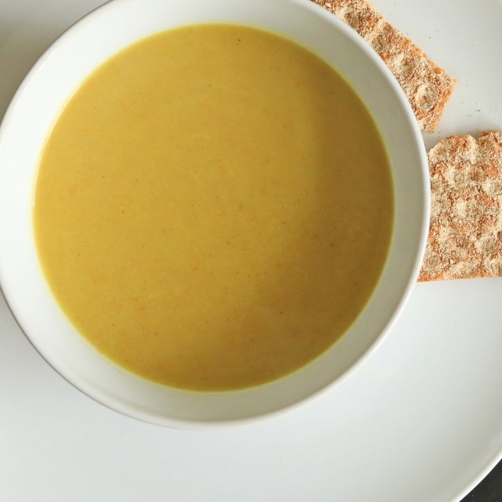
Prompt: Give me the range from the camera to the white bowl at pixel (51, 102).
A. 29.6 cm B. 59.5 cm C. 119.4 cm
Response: A

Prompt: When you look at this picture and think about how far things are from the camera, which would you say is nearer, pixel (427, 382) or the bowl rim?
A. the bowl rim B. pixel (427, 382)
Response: A

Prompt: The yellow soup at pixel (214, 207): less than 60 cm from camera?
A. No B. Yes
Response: B

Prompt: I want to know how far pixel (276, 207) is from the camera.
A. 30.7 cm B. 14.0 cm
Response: A

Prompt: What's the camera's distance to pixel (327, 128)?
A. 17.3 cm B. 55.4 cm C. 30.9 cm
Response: C

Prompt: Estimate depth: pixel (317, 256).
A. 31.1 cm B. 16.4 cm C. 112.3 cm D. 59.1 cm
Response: A

